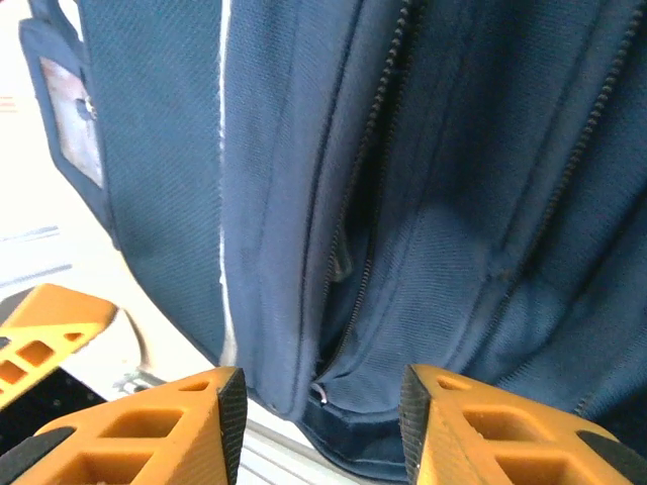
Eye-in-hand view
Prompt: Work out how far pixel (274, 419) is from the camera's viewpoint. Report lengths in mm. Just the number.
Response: 344

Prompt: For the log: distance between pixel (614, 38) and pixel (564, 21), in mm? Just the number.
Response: 9

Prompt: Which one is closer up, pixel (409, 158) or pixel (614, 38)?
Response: pixel (614, 38)

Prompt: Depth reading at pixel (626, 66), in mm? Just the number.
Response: 73

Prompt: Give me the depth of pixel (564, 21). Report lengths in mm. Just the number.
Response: 73

